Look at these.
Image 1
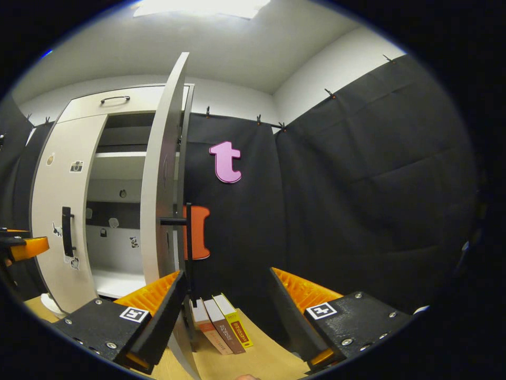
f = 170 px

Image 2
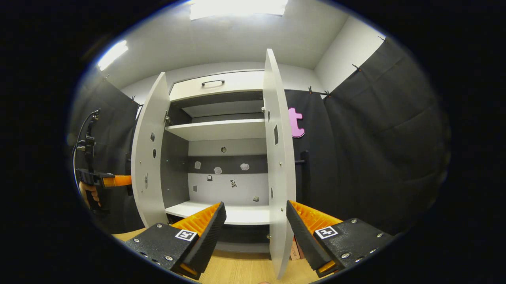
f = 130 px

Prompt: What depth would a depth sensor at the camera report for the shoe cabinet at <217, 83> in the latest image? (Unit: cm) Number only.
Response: 48.2

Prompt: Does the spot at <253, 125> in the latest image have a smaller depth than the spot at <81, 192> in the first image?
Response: No.

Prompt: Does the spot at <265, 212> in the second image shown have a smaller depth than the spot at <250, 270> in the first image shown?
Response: Yes.

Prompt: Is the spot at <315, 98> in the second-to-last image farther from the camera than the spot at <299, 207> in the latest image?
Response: Yes.

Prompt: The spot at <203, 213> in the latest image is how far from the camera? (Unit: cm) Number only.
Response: 10.9

